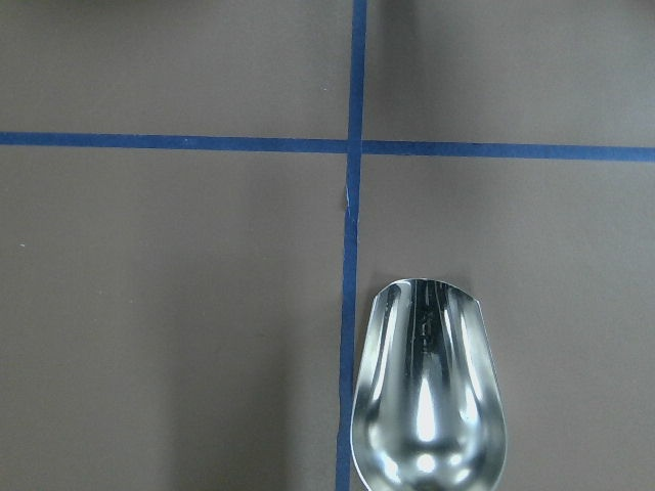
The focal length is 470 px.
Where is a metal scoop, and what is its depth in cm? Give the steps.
Position in the image: (428, 419)
Opposite edges: (356, 385), (496, 385)
Apparent size = 496 - 356 = 140 px
True size ≈ 9.5 cm
Distance from the camera = focal length * true size / apparent size = 470 * 9.5 / 140 = 31.9 cm
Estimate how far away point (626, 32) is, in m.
0.339
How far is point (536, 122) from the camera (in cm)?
33.8
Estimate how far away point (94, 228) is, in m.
0.344
